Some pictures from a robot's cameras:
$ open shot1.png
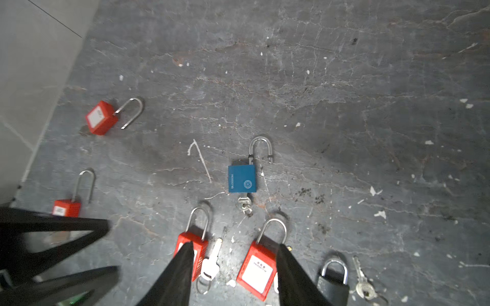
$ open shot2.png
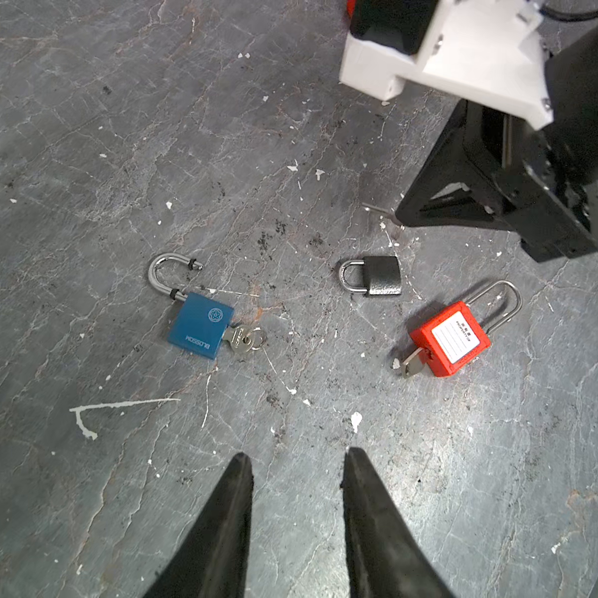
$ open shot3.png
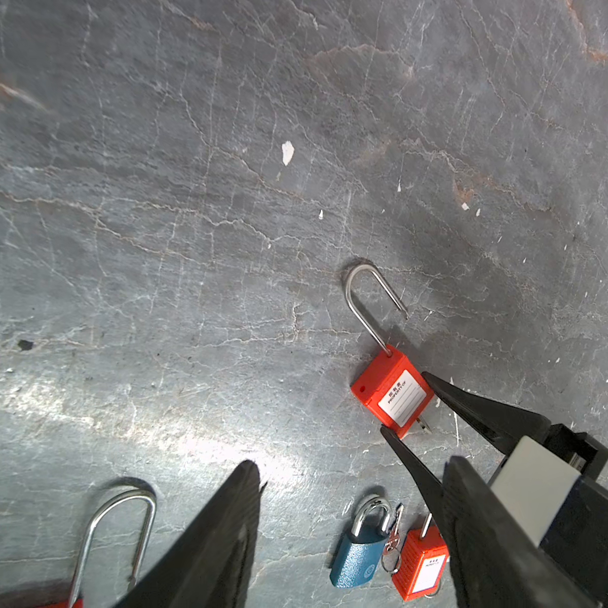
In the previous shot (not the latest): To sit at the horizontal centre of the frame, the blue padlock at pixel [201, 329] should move right.
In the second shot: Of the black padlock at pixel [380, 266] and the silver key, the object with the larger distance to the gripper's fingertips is the black padlock.
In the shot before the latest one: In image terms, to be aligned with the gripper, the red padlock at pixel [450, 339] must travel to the left.
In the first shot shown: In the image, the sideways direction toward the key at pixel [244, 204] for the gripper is right.
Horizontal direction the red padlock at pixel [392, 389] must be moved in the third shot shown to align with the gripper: left.
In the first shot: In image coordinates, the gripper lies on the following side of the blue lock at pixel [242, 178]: left.
